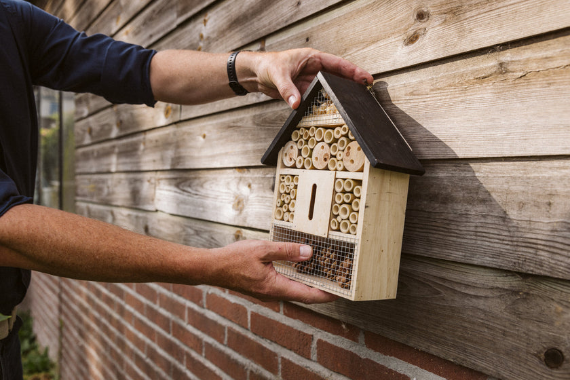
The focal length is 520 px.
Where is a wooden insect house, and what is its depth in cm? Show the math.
Position in the image: (343, 191)
Edge pixels: (330, 74), (351, 298)
Apparent span = sqrt((351 - 330)^2 + (298 - 74)^2) = 225 px
Physical span ≈ 26.4 cm
Depth = focal length * physical span / apparent span = 520 * 26.4 / 225 = 61.0 cm
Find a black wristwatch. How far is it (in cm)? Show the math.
Position in the image: (234, 76)
Edge pixels: (230, 54), (239, 96)
Apparent span = sqrt((239 - 230)^2 + (96 - 54)^2) = 43 px
Physical span ≈ 6.4 cm
Depth = focal length * physical span / apparent span = 520 * 6.4 / 43 = 77.4 cm
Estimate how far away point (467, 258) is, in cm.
59.3
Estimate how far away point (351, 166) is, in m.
0.602
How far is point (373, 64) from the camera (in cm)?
68.1
